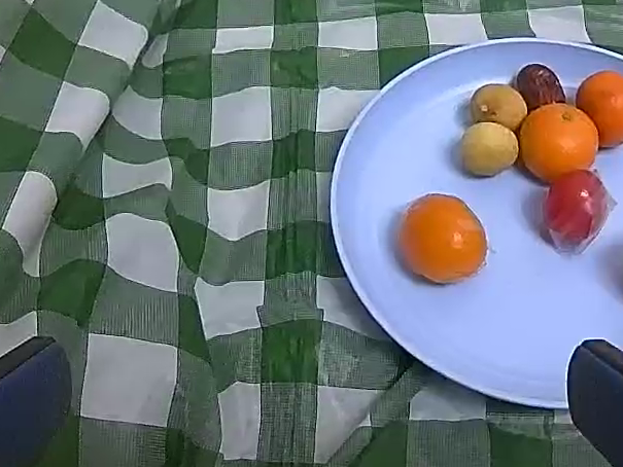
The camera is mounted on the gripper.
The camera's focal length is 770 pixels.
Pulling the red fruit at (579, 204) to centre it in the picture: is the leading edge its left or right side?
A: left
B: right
A
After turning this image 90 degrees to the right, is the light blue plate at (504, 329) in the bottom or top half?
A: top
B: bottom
B
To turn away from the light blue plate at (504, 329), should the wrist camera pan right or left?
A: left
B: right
A
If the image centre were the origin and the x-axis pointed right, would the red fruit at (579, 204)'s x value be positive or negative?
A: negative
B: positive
B
